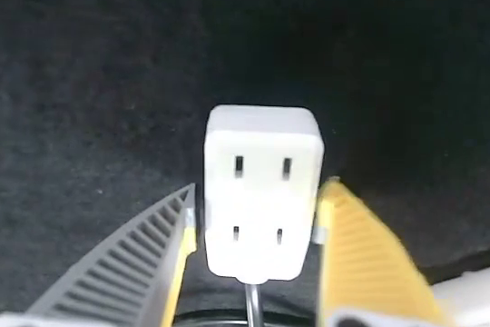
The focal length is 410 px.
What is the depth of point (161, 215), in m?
0.110
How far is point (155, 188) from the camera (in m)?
0.133
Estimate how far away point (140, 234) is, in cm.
10.1
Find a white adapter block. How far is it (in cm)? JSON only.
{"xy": [263, 152], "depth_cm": 10.2}
